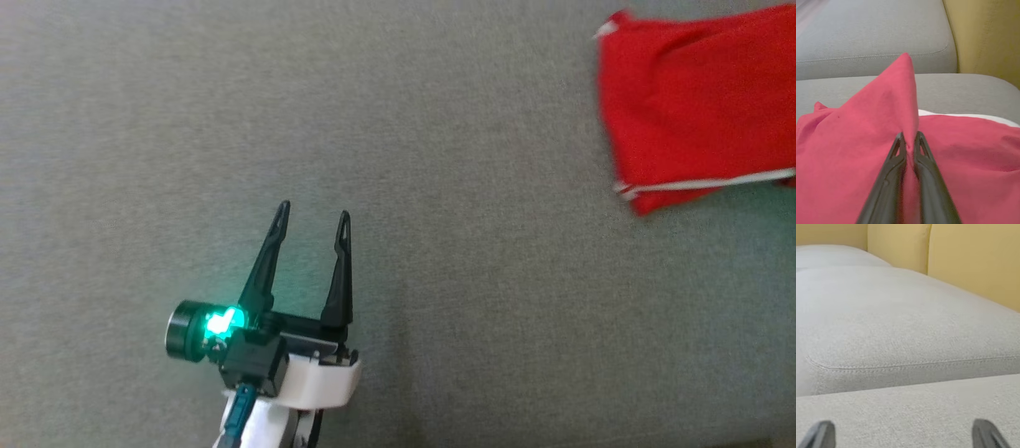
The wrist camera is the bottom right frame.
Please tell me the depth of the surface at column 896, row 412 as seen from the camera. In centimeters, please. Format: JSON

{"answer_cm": 30.5}

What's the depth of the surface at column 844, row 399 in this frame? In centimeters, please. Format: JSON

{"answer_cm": 34.4}

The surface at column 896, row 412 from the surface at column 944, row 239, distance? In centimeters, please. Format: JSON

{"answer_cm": 123.5}

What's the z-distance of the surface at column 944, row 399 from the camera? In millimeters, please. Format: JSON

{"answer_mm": 339}

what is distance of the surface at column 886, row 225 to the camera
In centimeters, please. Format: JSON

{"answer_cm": 216.8}

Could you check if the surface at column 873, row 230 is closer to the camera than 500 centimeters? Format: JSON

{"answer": true}

